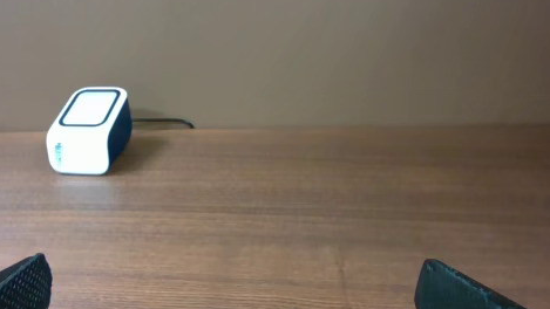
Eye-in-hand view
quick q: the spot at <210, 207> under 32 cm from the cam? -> No.
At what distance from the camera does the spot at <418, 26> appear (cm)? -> ~57.4 cm.
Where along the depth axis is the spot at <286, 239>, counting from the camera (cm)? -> ~39.3 cm.
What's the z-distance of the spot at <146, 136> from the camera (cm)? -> ~61.2 cm.
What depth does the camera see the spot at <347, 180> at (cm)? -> ~49.5 cm.
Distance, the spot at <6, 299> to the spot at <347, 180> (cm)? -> ~44.6 cm.
